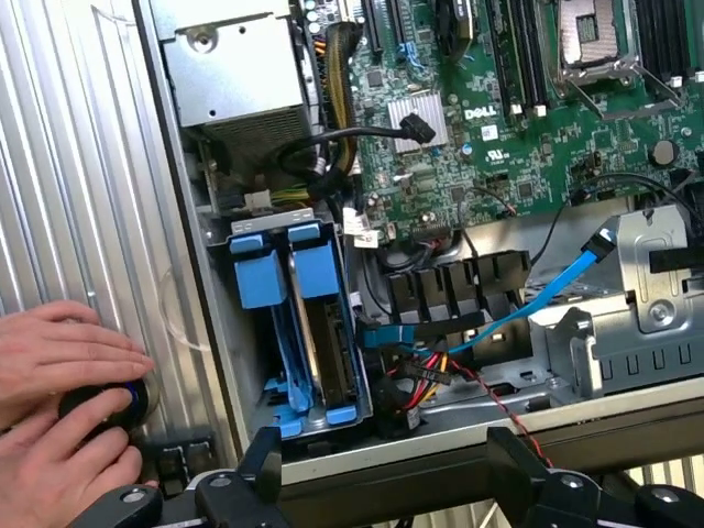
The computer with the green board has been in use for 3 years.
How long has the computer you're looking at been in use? It has been in use for 3 years.
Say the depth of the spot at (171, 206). Around 0.387 metres.
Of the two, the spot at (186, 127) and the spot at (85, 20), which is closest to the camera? The spot at (186, 127) is the nearer one.
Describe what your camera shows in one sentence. An opened computer case with a green circuit board, cables and blue drive trays lies on a ridged metal surface, with a person's hands at the left and black gripper parts along the bottom.
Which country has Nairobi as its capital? Nairobi is the capital of Kenya.
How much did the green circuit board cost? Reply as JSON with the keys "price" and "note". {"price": null, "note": "The photo doesn't show what the board cost."}
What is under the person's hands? A round black object
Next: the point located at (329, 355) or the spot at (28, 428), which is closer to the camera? The point located at (329, 355) is nearer the lens.
